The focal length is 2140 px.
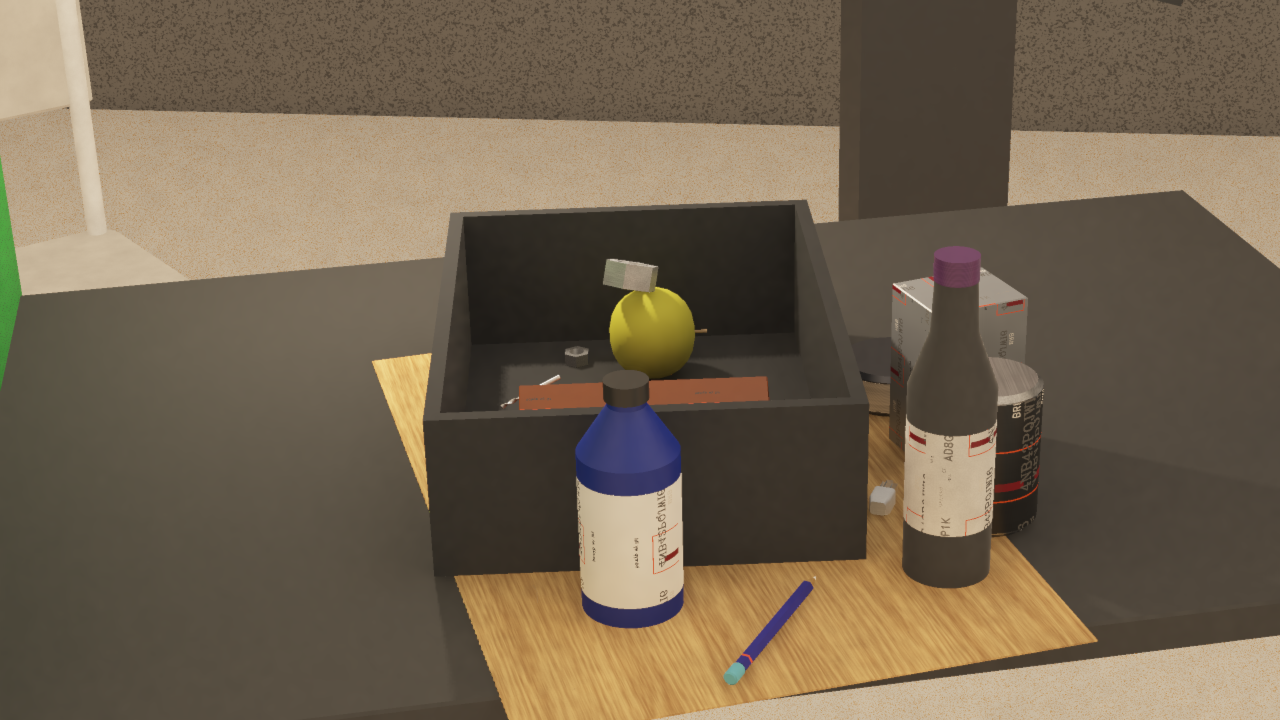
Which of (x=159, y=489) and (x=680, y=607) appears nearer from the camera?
(x=680, y=607)

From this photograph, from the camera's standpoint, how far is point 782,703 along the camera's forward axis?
2.773 m

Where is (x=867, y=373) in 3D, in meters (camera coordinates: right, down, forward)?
(0.179, 0.011, 1.683)

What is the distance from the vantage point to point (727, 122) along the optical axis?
4968 millimetres

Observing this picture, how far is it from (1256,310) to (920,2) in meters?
1.053

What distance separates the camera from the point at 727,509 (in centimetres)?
146.6

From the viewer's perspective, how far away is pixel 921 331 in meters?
1.570

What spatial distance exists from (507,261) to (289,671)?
0.524 m

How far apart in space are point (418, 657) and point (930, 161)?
1.679 meters

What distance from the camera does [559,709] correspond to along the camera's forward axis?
132.7 centimetres

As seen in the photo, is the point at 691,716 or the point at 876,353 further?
the point at 691,716

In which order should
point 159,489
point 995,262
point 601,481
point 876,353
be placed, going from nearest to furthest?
point 601,481 < point 159,489 < point 876,353 < point 995,262

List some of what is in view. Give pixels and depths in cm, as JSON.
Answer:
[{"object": "nut", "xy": [630, 275], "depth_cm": 170.6}]

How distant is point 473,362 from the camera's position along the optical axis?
1800 millimetres

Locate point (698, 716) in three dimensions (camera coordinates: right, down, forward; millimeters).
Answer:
(75, 459, 2751)

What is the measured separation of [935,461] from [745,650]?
180mm

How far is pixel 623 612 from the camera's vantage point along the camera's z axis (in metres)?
1.407

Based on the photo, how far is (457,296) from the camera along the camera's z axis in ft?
5.485
